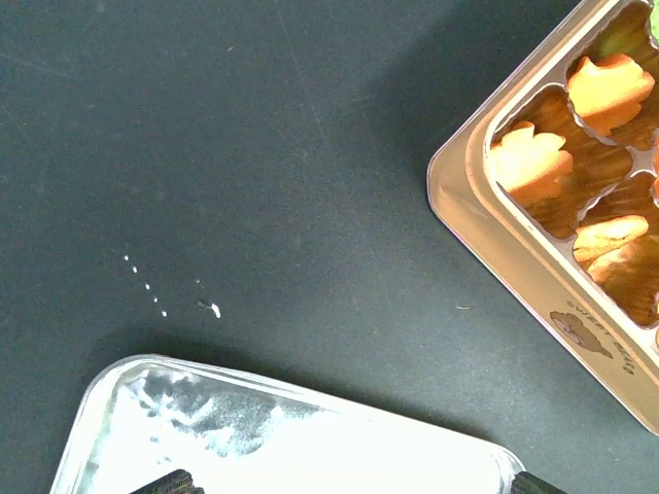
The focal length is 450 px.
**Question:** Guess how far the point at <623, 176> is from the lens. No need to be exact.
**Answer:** Approx. 15cm

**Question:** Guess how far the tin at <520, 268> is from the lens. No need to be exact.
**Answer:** Approx. 17cm

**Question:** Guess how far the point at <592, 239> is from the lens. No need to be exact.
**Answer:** Approx. 16cm

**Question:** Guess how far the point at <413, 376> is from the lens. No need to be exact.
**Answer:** Approx. 19cm

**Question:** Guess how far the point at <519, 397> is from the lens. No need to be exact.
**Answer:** Approx. 20cm

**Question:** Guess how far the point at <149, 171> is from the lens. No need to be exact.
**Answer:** Approx. 18cm

